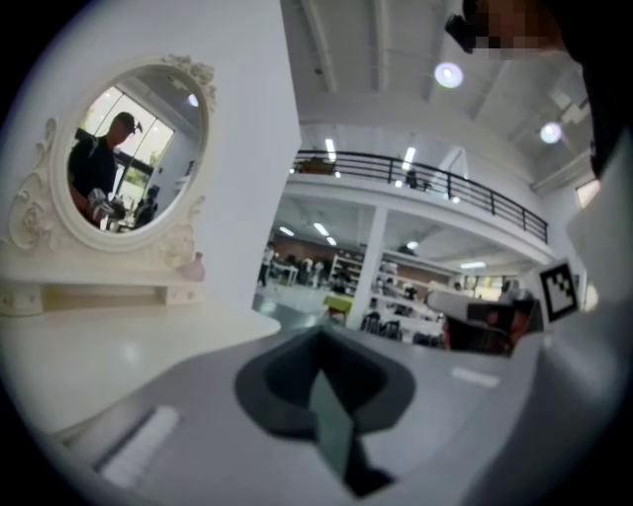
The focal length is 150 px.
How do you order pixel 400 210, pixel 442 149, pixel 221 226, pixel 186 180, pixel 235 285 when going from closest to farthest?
pixel 186 180 < pixel 221 226 < pixel 235 285 < pixel 400 210 < pixel 442 149

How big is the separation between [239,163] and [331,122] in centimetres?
475.3

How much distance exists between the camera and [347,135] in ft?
14.535

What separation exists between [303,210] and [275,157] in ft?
11.457

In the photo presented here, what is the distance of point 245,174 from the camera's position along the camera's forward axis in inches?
27.79

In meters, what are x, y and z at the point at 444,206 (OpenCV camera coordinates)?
(2.371, -0.868, 2.225)

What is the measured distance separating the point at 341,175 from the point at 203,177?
3.450 metres

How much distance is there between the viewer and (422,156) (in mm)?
4129

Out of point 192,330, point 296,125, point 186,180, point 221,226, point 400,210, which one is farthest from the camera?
point 400,210

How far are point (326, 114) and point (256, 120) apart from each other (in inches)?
176.87

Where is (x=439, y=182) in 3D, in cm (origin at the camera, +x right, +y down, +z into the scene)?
(285.0, -164.1, 272.0)

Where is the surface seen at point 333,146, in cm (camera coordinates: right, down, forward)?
(63.0, -411.1, 506.4)

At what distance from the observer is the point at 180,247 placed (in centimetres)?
44.4

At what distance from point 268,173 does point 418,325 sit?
4.033 metres

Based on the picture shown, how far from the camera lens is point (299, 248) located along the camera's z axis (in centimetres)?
709.1

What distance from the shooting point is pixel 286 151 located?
99.2 cm

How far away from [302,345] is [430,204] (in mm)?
3241

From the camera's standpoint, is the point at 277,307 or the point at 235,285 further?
the point at 277,307

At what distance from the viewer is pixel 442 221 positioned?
7.411 feet

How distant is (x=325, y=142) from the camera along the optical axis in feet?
16.234

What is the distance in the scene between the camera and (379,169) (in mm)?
2979

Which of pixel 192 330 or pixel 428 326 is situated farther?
pixel 428 326

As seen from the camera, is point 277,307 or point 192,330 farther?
point 277,307
